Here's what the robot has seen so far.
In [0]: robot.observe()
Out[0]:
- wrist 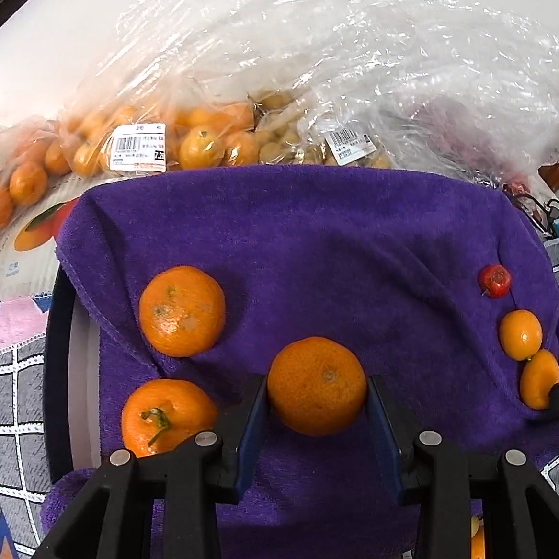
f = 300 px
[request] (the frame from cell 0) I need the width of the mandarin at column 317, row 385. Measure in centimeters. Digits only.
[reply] 3.7
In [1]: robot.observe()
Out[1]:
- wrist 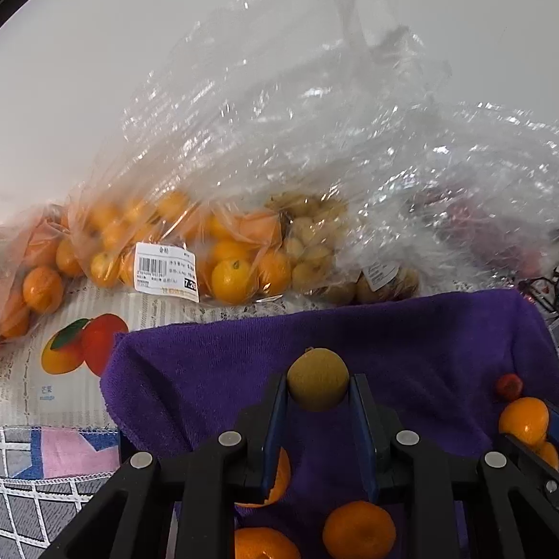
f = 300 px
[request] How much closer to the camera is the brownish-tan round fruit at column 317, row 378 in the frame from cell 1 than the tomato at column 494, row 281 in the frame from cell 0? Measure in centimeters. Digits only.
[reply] 6.9
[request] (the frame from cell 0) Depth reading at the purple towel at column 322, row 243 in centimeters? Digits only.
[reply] 17.7
